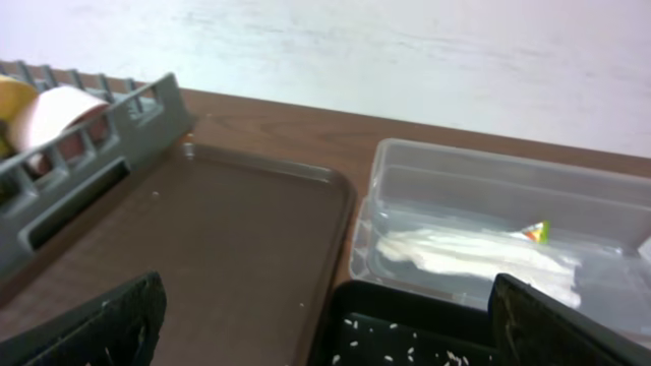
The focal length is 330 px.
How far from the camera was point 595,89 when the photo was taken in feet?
1.74

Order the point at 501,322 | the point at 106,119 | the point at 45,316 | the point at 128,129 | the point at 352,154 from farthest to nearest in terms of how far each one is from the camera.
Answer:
the point at 352,154
the point at 128,129
the point at 106,119
the point at 45,316
the point at 501,322

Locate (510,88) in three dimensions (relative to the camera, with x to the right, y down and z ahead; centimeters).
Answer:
(32.1, -15.8, 56.1)

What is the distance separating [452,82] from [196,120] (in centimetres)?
46.0

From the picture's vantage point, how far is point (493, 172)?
0.37m

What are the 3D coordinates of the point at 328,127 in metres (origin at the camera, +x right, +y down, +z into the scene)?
(0.010, -0.098, 0.603)

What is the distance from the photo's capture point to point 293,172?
484 millimetres

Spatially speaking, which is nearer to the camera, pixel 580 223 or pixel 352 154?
pixel 580 223

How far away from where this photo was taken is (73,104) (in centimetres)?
37.9

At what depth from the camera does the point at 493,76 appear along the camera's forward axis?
55.5 cm

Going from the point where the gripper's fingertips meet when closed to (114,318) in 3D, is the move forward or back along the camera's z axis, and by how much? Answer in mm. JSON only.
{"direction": "back", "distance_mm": 21}

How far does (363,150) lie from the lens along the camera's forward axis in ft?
1.80

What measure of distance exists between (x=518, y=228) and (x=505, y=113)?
0.27m

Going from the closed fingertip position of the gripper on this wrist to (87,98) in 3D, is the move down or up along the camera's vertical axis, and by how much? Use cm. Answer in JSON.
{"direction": "up", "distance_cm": 13.6}

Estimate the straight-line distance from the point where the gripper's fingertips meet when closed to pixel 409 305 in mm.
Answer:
232

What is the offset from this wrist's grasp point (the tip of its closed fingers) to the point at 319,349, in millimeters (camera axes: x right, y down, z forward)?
(-2, 111, 190)

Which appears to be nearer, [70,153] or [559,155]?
[70,153]

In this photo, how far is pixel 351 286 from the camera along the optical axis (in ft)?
0.98

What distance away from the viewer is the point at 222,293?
0.33 m

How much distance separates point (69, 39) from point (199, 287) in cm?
69.2

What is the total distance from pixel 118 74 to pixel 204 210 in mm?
511

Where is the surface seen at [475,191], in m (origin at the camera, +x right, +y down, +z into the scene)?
(0.182, 0.012, 0.392)

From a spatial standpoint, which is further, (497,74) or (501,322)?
(497,74)

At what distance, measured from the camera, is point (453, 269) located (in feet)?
1.12

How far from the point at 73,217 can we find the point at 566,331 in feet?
1.53

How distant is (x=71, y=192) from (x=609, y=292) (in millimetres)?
606

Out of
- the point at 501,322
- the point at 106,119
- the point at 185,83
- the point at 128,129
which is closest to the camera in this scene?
the point at 501,322
